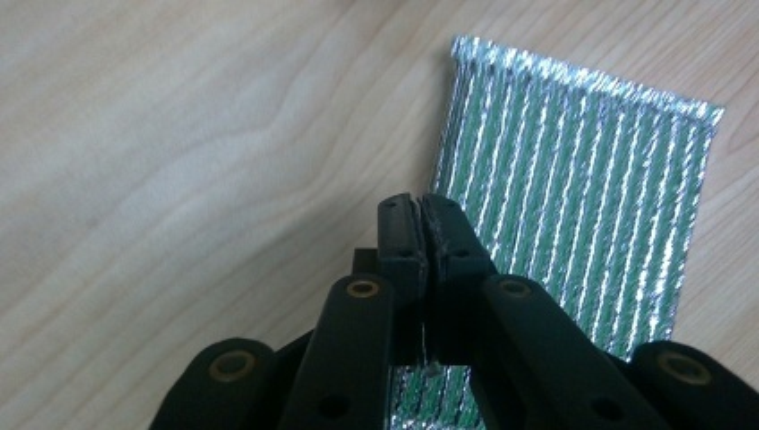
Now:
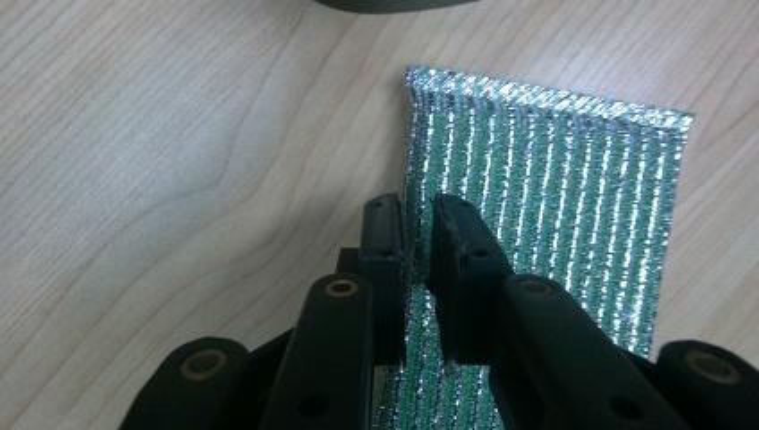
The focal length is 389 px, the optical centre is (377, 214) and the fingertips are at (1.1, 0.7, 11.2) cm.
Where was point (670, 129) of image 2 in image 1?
[700, 119]
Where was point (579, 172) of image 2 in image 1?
[604, 165]
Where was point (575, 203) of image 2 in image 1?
[598, 196]
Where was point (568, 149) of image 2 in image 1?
[596, 137]
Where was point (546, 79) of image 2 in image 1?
[588, 60]
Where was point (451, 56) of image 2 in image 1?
[501, 29]
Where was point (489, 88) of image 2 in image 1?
[529, 62]
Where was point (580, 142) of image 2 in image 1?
[609, 129]
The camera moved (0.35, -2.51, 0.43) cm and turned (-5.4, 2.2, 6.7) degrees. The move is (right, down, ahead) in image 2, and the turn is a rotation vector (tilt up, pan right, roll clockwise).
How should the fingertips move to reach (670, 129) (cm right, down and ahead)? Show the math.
Match in image 1: (700, 119)
Lens distortion: small
With the camera's turn undone = (700, 119) rotated by (5.4, -2.2, -6.7) degrees = (670, 46)
Disparity in y = 46 - 129 = -83 px
Pixels from centre = 46 - 214 = -168 px
Depth = (focal length * move down - pixels from centre * move ahead) / disparity = (389 * (-2.51) - (-168) * 0.43) / (-83) = (-976.39 - (-72.24)) / (-83) = -904.15 / (-83) = 10.9 cm
Right of the camera = (x - centre x) * depth / focal length = (670 - 377) * 10.9 / 389 = 8.2 cm
Down from the camera = (y - centre y) * depth / focal length = (129 - 214) * 10.9 / 389 = -2.4 cm
From the fingertips = (right, down, depth) - fingertips = (8.2, -2.4, 10.9) - (1.1, 0.7, 11.2) = (7.1, -3.1, -0.3) cm
Between the fingers? no
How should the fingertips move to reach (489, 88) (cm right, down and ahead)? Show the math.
Match in image 1: (529, 62)
Lens distortion: small
With the camera's turn undone = (529, 62) rotated by (5.4, -2.2, -6.7) degrees = (497, 4)
Disparity in y = 4 - 88 = -84 px
Pixels from centre = 4 - 214 = -210 px
Depth = (focal length * move down - pixels from centre * move ahead) / disparity = (389 * (-2.51) - (-210) * 0.43) / (-84) = (-976.39 - (-90.3)) / (-84) = -886.09 / (-84) = 10.5 cm
Right of the camera = (x - centre x) * depth / focal length = (489 - 377) * 10.5 / 389 = 3.0 cm
Down from the camera = (y - centre y) * depth / focal length = (88 - 214) * 10.5 / 389 = -3.4 cm
From the fingertips = (right, down, depth) - fingertips = (3.0, -3.4, 10.5) - (1.1, 0.7, 11.2) = (1.9, -4.1, -0.7) cm
Between the fingers? no
